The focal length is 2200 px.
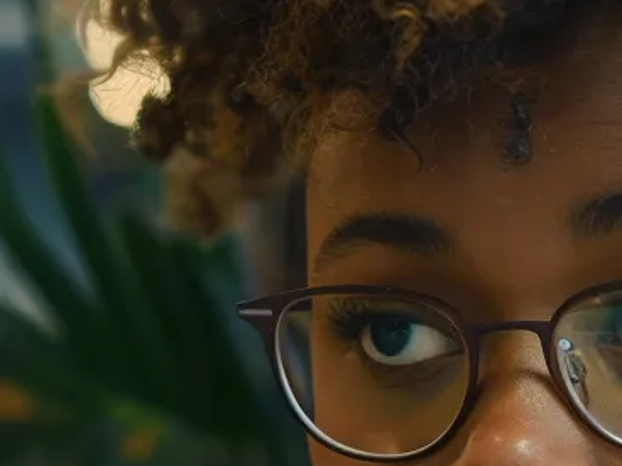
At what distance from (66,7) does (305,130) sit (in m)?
0.45

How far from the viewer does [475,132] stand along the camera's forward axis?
0.89m

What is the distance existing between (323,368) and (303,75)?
5.0 inches

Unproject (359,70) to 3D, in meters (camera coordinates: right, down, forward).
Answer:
(0.02, -0.07, 0.89)

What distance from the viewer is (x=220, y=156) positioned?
3.43 ft

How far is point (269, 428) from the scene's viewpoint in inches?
56.6

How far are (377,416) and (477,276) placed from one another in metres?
0.08

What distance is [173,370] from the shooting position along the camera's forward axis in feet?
4.68

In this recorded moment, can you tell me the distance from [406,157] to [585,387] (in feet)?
0.39

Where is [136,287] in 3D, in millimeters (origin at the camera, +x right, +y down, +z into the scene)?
(-114, 36, 1431)

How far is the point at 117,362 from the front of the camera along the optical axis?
1440mm

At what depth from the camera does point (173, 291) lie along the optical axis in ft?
4.68

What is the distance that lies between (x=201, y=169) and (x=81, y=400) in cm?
33

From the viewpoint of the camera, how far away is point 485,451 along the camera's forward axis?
0.87 m

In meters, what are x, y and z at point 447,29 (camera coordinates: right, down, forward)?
(0.05, -0.08, 0.86)

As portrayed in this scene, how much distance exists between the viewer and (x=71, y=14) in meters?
1.33

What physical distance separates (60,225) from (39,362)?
11cm

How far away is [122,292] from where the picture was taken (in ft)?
4.69
